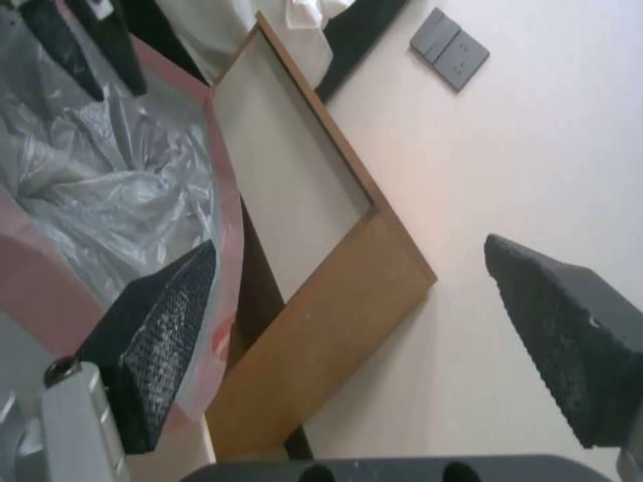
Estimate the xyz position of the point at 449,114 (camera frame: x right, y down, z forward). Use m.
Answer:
(0.275, -0.205, 0.703)

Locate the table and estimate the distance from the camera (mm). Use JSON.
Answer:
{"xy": [322, 268], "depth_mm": 403}

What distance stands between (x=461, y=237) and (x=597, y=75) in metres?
0.314

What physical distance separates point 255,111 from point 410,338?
1.427ft

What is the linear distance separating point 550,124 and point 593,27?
0.520ft

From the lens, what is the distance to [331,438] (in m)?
0.683

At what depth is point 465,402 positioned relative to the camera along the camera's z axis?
57.1 centimetres

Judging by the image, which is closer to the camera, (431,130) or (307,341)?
(307,341)

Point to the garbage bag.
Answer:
[114, 181]

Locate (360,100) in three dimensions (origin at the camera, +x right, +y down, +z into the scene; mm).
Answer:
(97, -272, 838)

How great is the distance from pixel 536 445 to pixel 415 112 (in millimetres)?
539

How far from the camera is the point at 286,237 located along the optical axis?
1.483 feet

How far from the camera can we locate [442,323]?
62.1 cm

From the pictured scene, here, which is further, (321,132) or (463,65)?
(463,65)

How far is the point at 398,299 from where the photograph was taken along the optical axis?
582 millimetres

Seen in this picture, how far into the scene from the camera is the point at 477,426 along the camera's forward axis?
55.4 centimetres

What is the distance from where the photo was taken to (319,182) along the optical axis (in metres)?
0.444

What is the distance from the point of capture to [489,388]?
557 millimetres
